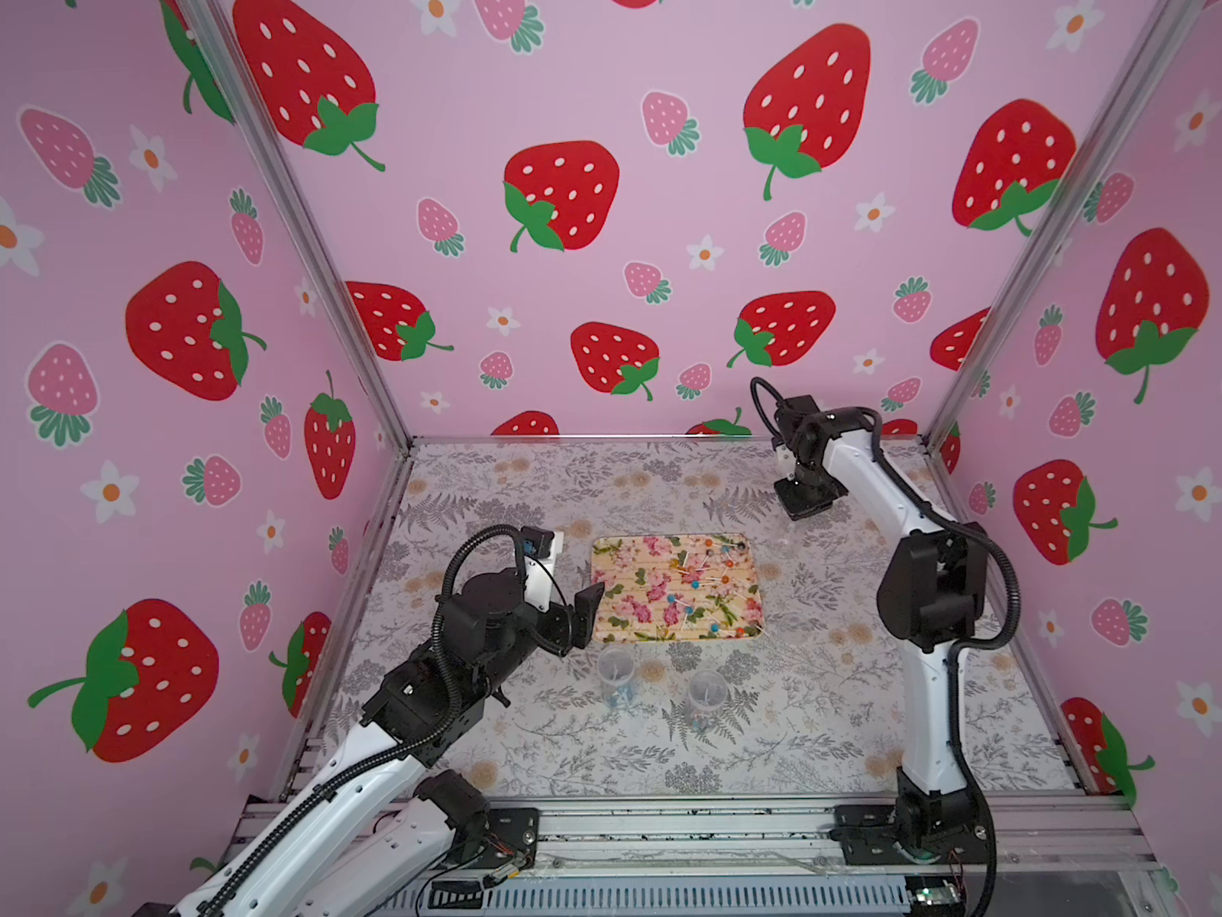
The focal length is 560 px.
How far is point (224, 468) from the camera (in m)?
0.743
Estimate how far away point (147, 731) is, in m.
0.625
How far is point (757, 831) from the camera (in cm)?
77.0
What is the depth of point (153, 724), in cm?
63.5
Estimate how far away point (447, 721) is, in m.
0.485
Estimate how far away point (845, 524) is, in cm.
109.7
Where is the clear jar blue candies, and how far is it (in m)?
(619, 679), 0.794 m
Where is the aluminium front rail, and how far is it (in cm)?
(596, 859), 74.6 cm
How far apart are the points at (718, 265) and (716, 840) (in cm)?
89.8
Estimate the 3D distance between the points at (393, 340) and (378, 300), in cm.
8.7
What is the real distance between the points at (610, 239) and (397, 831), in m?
0.886
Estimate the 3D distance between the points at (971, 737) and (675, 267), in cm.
89.3
